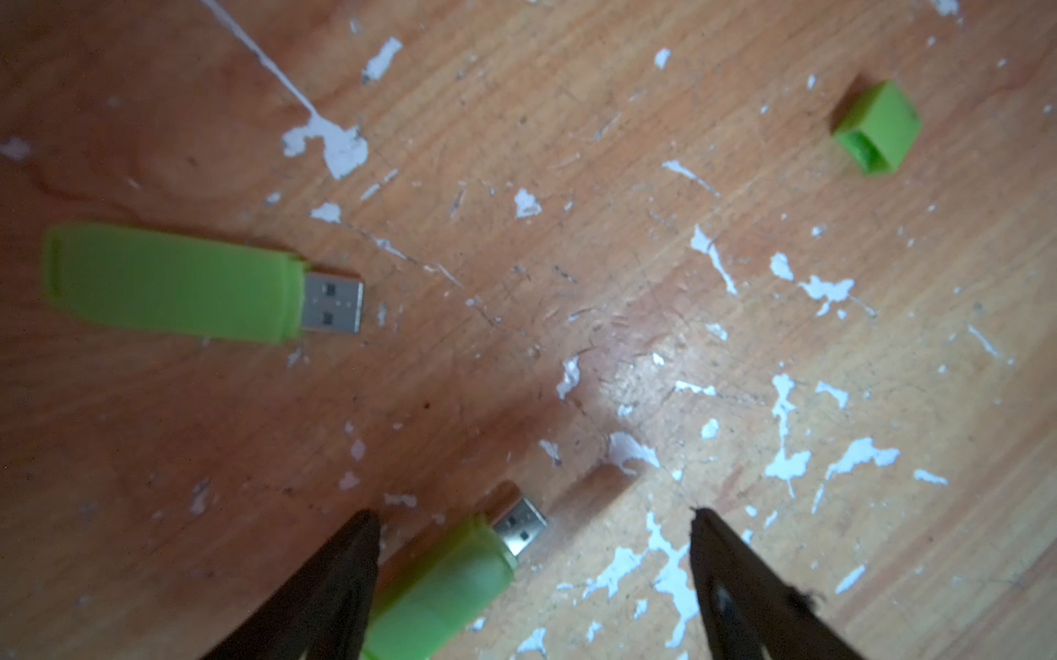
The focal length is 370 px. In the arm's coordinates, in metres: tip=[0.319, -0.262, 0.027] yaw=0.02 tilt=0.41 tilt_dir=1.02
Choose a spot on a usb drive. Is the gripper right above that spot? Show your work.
Usb drive: at (123, 276)
Going straight down, the gripper lands at: (529, 512)
Error right in the image ≈ -0.080 m
Error up in the image ≈ 0.062 m
Image right, in the arm's axes = (cos(yaw), sin(yaw)) = (cos(0.02), sin(0.02)) = (1.000, 0.020)
Image up, in the arm's axes = (-sin(yaw), cos(yaw)) = (-0.020, 1.000)
Move = error right × image right + error up × image up = -0.080 × (1.000, 0.020) + 0.062 × (-0.020, 1.000) = (-0.081, 0.060) m
Goal = tip + move = (0.319, -0.262) + (-0.081, 0.060) = (0.238, -0.202) m
Length of the move = √((-0.081)² + 0.060²) = 0.101 m
Lined up (within 0.02 m)? 0.101 ≥ 0.02, so no
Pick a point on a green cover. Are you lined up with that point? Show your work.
Green cover: at (442, 592)
Going straight down, the gripper lands at: (529, 512)
Error right in the image ≈ -0.024 m
Error up in the image ≈ -0.014 m
Image right, in the arm's axes = (cos(yaw), sin(yaw)) = (cos(0.02), sin(0.02)) = (1.000, 0.020)
Image up, in the arm's axes = (-sin(yaw), cos(yaw)) = (-0.020, 1.000)
Move = error right × image right + error up × image up = -0.024 × (1.000, 0.020) + (-0.014) × (-0.020, 1.000) = (-0.024, -0.014) m
Goal = tip + move = (0.319, -0.262) + (-0.024, -0.014) = (0.295, -0.276) m
Length of the move = √((-0.024)² + (-0.014)²) = 0.028 m
Lined up (within 0.02 m)? 0.028 ≥ 0.02, so no
